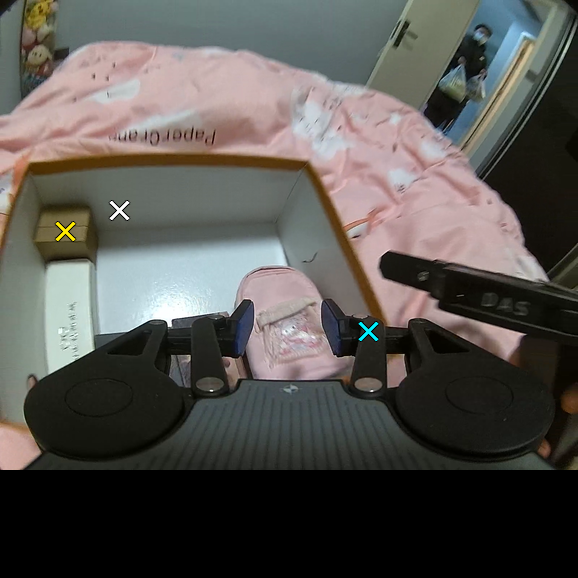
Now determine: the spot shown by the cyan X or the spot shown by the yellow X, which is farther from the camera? spot shown by the yellow X
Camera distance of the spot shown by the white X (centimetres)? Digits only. 25.0
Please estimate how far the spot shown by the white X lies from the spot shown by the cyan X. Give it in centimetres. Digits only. 27.5
